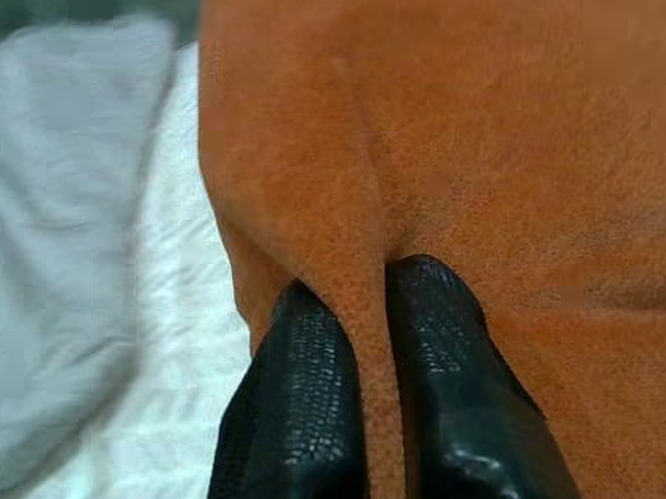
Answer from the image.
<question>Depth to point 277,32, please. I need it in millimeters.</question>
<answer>It's roughly 118 millimeters from the lens.</answer>
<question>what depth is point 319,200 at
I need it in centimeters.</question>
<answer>Point 319,200 sits about 8.2 centimeters away.</answer>
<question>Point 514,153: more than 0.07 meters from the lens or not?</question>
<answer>yes</answer>
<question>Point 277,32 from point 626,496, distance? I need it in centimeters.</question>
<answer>10.3 centimeters</answer>
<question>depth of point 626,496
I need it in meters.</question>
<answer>Point 626,496 sits about 0.082 meters away.</answer>
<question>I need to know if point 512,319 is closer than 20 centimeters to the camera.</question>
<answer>yes</answer>
